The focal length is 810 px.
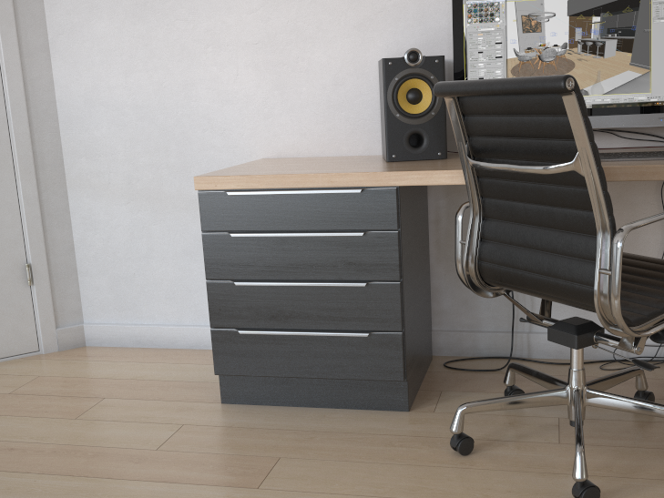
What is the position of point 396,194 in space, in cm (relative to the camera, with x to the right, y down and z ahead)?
(19, -16, 232)

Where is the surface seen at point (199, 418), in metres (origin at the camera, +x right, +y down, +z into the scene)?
(-0.41, 0.53, 2.54)

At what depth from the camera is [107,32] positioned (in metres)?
3.09

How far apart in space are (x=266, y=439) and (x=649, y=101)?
1.57 m

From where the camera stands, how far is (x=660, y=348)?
9.09ft

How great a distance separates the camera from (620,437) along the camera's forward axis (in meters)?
2.21

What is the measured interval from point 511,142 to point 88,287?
2028mm

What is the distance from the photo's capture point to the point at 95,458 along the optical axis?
7.56 ft

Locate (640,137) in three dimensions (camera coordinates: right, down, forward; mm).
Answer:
(1033, -375, 2665)

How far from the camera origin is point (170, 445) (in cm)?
235

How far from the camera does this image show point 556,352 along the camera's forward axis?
9.41 feet

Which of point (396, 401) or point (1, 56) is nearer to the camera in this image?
point (396, 401)

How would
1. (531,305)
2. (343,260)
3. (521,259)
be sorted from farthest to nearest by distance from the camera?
(531,305) → (343,260) → (521,259)

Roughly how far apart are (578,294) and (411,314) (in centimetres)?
71

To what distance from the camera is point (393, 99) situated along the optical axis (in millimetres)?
2566

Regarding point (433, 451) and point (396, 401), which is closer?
point (433, 451)

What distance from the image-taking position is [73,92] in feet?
10.4

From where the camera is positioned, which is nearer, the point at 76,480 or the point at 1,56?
the point at 76,480

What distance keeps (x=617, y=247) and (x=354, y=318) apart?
906mm

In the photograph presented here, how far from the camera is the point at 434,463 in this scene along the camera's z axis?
2131mm

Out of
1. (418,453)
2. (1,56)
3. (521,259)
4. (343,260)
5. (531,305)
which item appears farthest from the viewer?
(1,56)

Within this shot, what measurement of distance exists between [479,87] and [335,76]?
3.54 ft

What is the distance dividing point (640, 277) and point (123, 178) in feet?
6.55
